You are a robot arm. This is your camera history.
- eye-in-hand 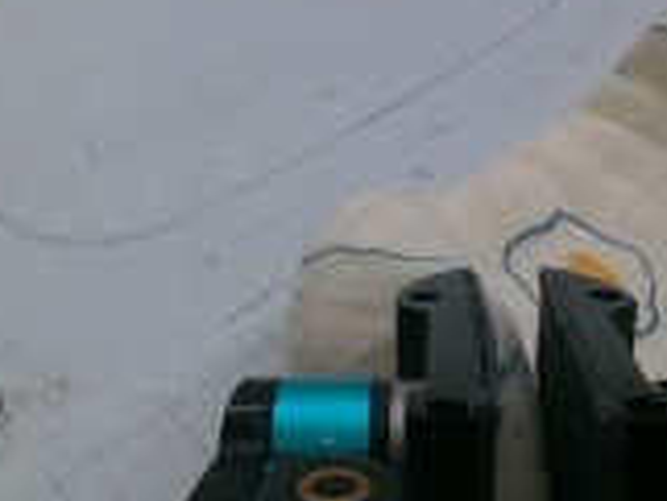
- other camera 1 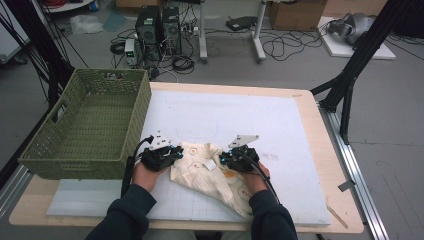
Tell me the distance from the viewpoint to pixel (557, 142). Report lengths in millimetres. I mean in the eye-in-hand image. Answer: 177
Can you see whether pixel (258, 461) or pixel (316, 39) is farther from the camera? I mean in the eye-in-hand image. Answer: pixel (316, 39)
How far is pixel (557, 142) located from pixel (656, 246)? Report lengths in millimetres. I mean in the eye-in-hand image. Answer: 31
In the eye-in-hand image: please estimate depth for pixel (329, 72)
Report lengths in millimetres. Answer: 198
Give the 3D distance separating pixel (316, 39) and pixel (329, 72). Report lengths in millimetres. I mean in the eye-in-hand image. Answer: 12
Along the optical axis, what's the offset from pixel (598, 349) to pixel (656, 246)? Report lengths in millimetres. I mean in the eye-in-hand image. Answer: 72
